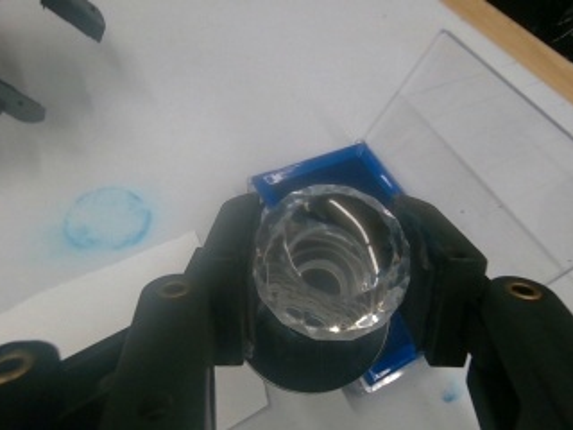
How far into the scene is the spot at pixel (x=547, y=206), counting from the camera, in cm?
Approx. 18.8 cm.

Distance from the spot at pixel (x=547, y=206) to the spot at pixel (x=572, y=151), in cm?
Approx. 2.8 cm.

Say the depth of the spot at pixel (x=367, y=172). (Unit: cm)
Approx. 25.2 cm.

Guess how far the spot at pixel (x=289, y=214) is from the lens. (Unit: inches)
Approx. 3.3 in.

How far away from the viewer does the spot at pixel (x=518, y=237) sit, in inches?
Approx. 10.0 in.

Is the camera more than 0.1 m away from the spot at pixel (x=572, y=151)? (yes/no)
Yes.

